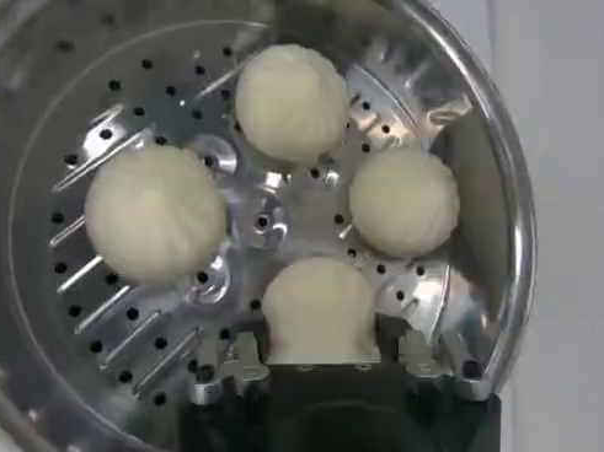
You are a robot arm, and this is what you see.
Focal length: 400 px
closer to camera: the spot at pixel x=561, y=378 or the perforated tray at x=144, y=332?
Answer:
the perforated tray at x=144, y=332
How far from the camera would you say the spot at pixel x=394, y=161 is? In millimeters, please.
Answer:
about 253 millimeters
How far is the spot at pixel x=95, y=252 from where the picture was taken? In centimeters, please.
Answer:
about 22.5 centimeters
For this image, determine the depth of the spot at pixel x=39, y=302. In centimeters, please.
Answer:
about 20.8 centimeters
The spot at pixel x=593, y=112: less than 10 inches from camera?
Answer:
no
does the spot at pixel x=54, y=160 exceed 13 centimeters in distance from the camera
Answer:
yes
